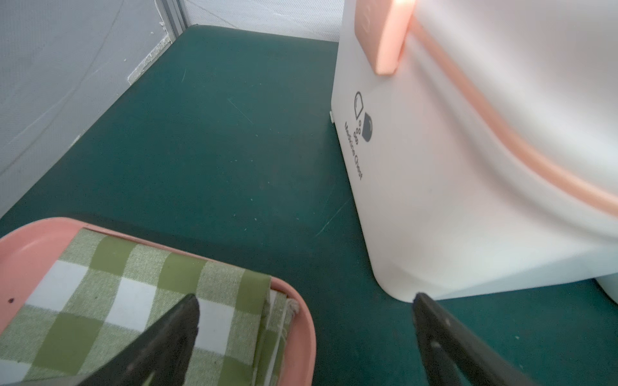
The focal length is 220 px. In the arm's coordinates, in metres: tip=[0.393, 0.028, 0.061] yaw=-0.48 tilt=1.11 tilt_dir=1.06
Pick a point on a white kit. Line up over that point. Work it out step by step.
White kit: at (469, 168)
Where the gripper would land: (303, 322)
Gap right in the image ~ 0.051 m
Gap up in the image ~ 0.030 m
Image right, in the arm's axes = (cos(yaw), sin(yaw)) = (cos(-0.48), sin(-0.48)) = (0.887, -0.462)
Image up, in the arm's axes = (-sin(yaw), cos(yaw)) = (0.462, 0.887)
Move = gap right * image right + gap up * image up = 0.051 * (0.887, -0.462) + 0.030 * (0.462, 0.887) = (0.059, 0.003) m
Goal = tip + move = (0.393, 0.028) + (0.059, 0.003) = (0.452, 0.031) m
Distance to move = sqrt(0.059**2 + 0.003**2) = 0.059 m
Already lined up (within 0.02 m)? 0.059 >= 0.02, so no
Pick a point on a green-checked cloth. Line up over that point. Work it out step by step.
Green-checked cloth: at (134, 283)
Where the gripper would land: (303, 322)
Gap right in the image ~ -0.103 m
Gap up in the image ~ 0.018 m
Image right, in the arm's axes = (cos(yaw), sin(yaw)) = (cos(-0.48), sin(-0.48)) = (0.887, -0.462)
Image up, in the arm's axes = (-sin(yaw), cos(yaw)) = (0.462, 0.887)
Move = gap right * image right + gap up * image up = -0.103 * (0.887, -0.462) + 0.018 * (0.462, 0.887) = (-0.083, 0.064) m
Goal = tip + move = (0.393, 0.028) + (-0.083, 0.064) = (0.310, 0.092) m
Distance to move = sqrt((-0.083)**2 + 0.064**2) = 0.105 m
Already lined up (within 0.02 m)? 0.105 >= 0.02, so no
